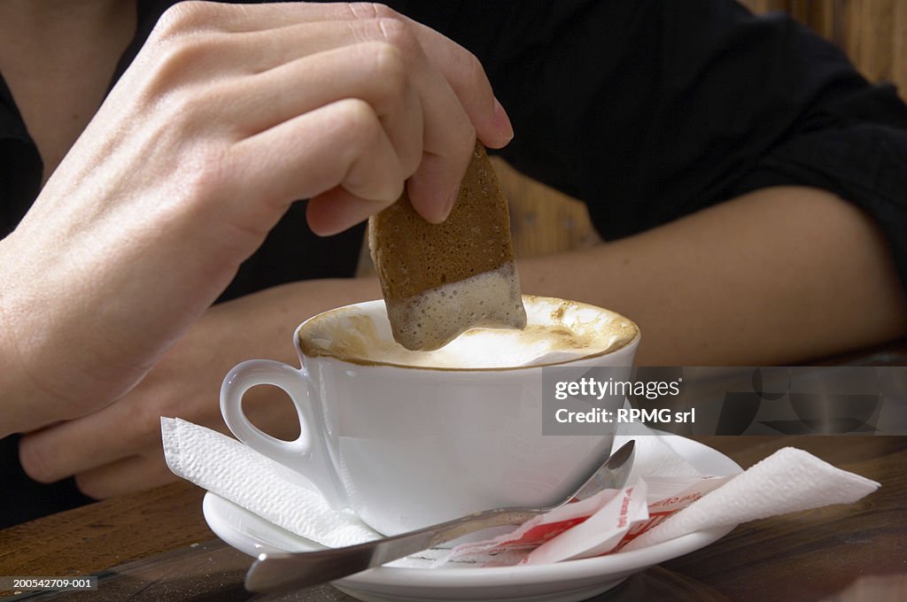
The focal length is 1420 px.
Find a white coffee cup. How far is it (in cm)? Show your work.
Pixel: (430, 412)
Endpoints: (231, 427), (616, 402)
Apparent size = √((616 - 231)² + (427 - 402)²) = 386 px
Physical size ≈ 10.7 cm
Distance = focal length · physical size / apparent size = 1420 · 10.7 / 386 = 39.4 cm
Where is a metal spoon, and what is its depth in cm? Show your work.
Pixel: (412, 541)
Endpoints: (246, 588), (630, 471)
Apparent size = √((630 - 246)² + (588 - 471)²) = 401 px
Physical size ≈ 9.9 cm
Distance = focal length · physical size / apparent size = 1420 · 9.9 / 401 = 35.1 cm
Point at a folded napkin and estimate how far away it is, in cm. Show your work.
Pixel: (645, 478)
Endpoints: (172, 466), (873, 489)
Apparent size = √((873 - 172)² + (489 - 466)²) = 701 px
Physical size ≈ 19.9 cm
Distance = focal length · physical size / apparent size = 1420 · 19.9 / 701 = 40.3 cm
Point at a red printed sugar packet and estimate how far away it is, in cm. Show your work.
Pixel: (588, 525)
Endpoints: (441, 563), (726, 479)
Apparent size = √((726 - 441)² + (563 - 479)²) = 297 px
Physical size ≈ 7.9 cm
Distance = focal length · physical size / apparent size = 1420 · 7.9 / 297 = 37.8 cm
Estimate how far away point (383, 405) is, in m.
0.386
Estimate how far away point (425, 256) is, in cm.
41.3
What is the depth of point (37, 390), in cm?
41.3
